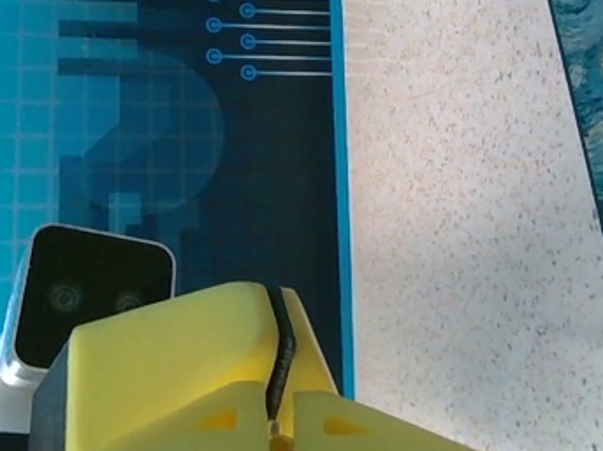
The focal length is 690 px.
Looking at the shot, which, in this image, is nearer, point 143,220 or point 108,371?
point 108,371

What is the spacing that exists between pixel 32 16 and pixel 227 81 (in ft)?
0.729

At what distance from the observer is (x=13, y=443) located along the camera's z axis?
155mm

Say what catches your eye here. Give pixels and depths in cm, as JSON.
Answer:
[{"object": "key", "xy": [271, 427], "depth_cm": 8.1}]

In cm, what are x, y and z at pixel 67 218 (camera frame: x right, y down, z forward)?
(-24.6, -0.8, 71.7)

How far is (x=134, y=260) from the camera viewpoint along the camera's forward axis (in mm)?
198

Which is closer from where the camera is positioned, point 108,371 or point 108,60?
point 108,371

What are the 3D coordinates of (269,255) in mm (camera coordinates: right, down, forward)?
(-35, 32, 761)

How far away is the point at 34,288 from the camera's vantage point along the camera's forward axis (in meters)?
0.180

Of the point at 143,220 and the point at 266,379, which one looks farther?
the point at 143,220

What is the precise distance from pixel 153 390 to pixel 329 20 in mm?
737

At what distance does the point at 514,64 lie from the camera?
0.376 meters

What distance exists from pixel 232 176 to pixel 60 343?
584mm

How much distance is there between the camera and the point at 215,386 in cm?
9.9

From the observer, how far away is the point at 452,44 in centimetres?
45.0

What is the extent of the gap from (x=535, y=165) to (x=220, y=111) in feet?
1.514

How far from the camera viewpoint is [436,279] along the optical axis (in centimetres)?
48.8

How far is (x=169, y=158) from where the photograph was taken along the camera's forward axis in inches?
29.24
